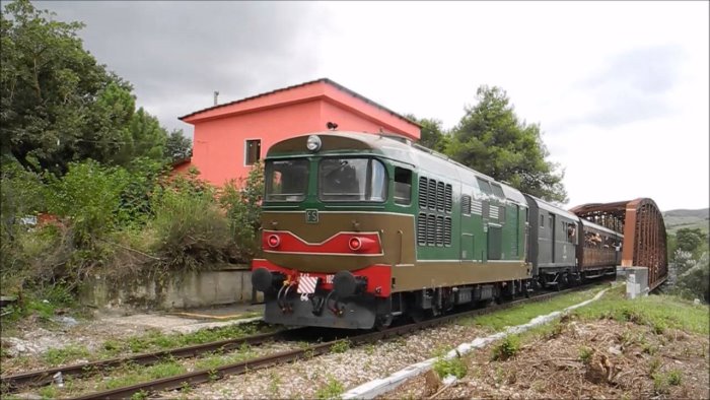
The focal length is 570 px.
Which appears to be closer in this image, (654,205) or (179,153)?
(654,205)

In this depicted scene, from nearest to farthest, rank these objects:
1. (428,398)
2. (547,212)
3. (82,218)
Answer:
(428,398) < (82,218) < (547,212)

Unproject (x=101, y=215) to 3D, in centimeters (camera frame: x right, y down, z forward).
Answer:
(-501, 31, 1130)

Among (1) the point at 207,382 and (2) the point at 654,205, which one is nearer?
(1) the point at 207,382

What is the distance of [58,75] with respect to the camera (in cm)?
2008

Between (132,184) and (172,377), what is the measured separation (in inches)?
359

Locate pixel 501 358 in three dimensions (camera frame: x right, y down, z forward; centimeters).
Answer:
(201, 217, 782)

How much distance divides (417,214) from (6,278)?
696 centimetres

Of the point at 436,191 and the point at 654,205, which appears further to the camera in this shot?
the point at 654,205

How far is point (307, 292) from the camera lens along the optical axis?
915 cm

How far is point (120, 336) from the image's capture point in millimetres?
9008

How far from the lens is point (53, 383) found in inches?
247

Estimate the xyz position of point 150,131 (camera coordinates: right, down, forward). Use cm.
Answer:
(-1120, -375, 3128)

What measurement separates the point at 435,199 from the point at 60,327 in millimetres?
6749

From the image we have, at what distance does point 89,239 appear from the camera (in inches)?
444

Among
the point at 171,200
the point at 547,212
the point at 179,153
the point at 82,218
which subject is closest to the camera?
the point at 82,218

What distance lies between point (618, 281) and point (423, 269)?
64.5 ft

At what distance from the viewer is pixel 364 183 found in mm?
9117

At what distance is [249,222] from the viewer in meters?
14.6

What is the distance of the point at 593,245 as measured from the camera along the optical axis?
90.9 feet

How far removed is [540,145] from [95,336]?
31688 millimetres

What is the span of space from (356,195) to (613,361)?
433cm

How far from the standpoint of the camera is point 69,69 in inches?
823
